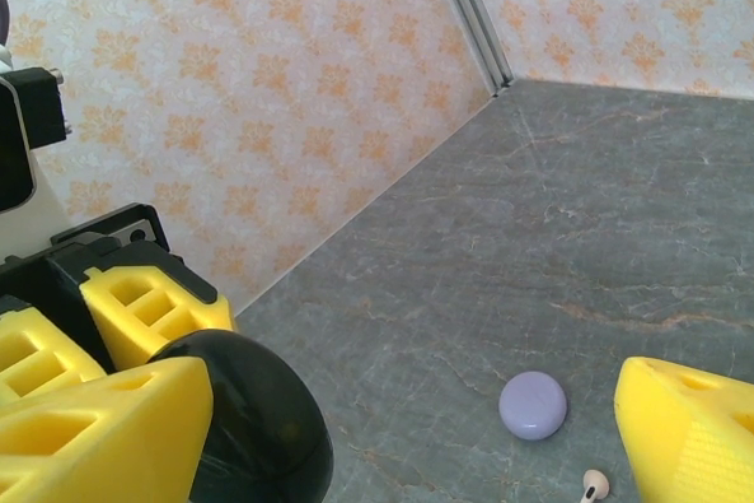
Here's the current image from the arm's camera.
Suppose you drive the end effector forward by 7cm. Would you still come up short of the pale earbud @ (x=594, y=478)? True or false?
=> True
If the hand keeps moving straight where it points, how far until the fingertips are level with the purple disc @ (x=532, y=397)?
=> 7.5in
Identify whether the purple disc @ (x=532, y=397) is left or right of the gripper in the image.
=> Right
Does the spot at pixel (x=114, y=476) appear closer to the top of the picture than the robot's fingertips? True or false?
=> False
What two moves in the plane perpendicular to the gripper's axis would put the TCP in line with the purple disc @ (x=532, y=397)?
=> Right 3.4in, then down 8.6in
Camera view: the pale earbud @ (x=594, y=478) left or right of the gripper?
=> Right
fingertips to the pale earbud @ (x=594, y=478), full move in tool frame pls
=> Right 4.5in, then down 8.8in, then forward 5.1in
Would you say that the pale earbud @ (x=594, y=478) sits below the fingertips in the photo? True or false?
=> True
